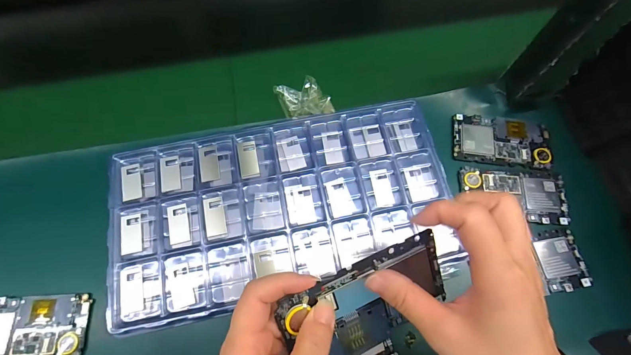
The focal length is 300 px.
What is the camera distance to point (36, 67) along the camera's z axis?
2.326ft

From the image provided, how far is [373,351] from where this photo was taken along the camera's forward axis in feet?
1.031

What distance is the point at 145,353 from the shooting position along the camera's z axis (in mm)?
316

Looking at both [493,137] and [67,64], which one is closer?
[493,137]

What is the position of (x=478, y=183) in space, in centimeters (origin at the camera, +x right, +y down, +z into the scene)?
(20.3, 0.8, 37.7)

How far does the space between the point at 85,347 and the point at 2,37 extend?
27.00 inches

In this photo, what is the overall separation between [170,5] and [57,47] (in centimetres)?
26.8

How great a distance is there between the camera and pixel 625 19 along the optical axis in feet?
0.961

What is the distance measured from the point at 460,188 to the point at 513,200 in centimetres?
20.3

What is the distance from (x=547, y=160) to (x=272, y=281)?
386mm

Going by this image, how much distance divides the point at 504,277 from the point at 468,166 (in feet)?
0.844

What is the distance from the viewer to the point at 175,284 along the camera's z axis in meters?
0.323

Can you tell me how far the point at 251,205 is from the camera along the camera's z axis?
352 mm

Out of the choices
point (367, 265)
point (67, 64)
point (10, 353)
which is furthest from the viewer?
point (67, 64)

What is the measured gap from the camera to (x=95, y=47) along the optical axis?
2.395 feet

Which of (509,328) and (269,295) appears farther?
(269,295)

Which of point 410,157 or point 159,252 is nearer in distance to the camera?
point 159,252

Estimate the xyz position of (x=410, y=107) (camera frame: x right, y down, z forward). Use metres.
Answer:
(0.123, -0.090, 0.393)

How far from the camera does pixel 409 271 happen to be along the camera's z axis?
22.2 centimetres

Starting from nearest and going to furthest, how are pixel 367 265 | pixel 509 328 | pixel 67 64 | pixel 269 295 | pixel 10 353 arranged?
pixel 509 328 < pixel 269 295 < pixel 367 265 < pixel 10 353 < pixel 67 64

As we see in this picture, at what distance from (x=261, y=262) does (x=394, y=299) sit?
18.1 cm

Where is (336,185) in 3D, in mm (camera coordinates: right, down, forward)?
(24, 9, 362)

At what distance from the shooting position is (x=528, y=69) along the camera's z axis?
0.357 m
